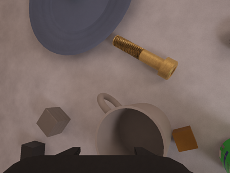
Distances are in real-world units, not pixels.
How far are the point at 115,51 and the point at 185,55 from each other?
0.119m

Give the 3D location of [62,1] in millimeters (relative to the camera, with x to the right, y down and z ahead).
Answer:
(-114, -184, 340)

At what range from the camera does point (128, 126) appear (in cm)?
26.5

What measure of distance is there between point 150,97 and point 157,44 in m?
0.089

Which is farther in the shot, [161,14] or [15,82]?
[15,82]

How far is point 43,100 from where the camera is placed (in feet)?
1.156

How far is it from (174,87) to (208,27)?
0.099 metres

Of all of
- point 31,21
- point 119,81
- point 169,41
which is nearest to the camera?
point 169,41

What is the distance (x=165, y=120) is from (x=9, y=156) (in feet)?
1.299

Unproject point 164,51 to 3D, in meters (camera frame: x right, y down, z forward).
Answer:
(0.080, -0.057, 0.252)

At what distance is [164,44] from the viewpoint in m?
0.252

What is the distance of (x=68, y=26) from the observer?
329 mm

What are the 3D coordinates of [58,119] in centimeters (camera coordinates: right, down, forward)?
(-10.6, 6.1, 29.3)

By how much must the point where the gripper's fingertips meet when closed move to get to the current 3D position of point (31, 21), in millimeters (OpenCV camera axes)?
(-181, -203, 214)

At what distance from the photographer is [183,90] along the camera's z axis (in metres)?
0.237

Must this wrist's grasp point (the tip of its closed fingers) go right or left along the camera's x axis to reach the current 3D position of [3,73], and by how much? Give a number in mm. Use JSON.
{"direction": "left", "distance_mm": 290}

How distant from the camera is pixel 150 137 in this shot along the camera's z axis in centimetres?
24.9

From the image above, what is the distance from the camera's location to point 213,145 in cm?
21.8

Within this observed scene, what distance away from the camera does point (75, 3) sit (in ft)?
1.068

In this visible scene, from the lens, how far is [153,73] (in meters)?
0.257

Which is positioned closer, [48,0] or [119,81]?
[119,81]

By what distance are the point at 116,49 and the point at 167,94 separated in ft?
0.394

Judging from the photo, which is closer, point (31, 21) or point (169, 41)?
point (169, 41)

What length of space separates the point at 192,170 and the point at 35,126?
1.064 ft

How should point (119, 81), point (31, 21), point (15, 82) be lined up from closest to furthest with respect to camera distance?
point (119, 81)
point (31, 21)
point (15, 82)

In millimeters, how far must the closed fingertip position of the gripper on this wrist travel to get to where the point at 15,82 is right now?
358
